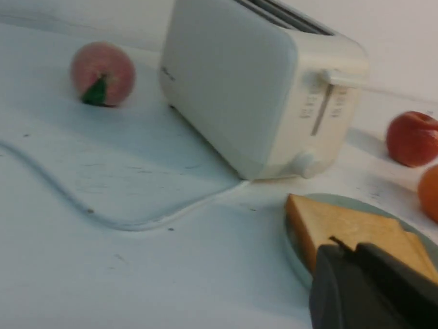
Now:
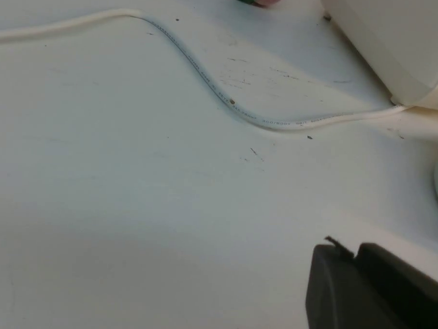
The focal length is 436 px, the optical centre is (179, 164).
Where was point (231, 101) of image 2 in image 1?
[90, 210]
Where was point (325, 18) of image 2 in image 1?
[170, 106]
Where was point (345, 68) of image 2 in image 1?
[194, 152]
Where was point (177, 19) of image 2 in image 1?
[28, 134]
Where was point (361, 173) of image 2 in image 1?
[220, 255]
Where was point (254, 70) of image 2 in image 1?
[110, 172]
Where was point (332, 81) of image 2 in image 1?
[185, 168]
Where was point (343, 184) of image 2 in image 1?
[205, 270]
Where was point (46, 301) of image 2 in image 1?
out of view
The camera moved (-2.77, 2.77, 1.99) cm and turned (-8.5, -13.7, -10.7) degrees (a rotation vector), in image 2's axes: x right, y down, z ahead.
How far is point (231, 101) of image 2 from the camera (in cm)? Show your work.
Match in image 1: (90, 210)
Lens distortion: small
Without the rotation = (90, 210) rotated by (8.5, 13.7, 10.7) degrees = (194, 138)
Shift in x = 194 - 231 = -37 px
Pixels from centre = 194 - 179 = 15 px
Depth = (focal length × move right - pixels from centre × move ahead) / shift = (436 × (-2.77) - 15 × 1.99) / (-37) = (-1207.72 - 29.85) / (-37) = -1237.57 / (-37) = 33.4 cm
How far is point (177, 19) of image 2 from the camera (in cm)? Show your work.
Match in image 1: (28, 134)
Lens distortion: small
Without the rotation = (28, 134) rotated by (8.5, 13.7, 10.7) degrees = (149, 54)
Shift in y = 54 - 19 = 35 px
Pixels from centre = 54 - 164 = -110 px
Depth = (focal length × move down - pixels from centre × move ahead) / shift = (436 × 2.77 - (-110) × 1.99) / 35 = (1207.72 - (-218.9)) / 35 = 1426.62 / 35 = 40.8 cm
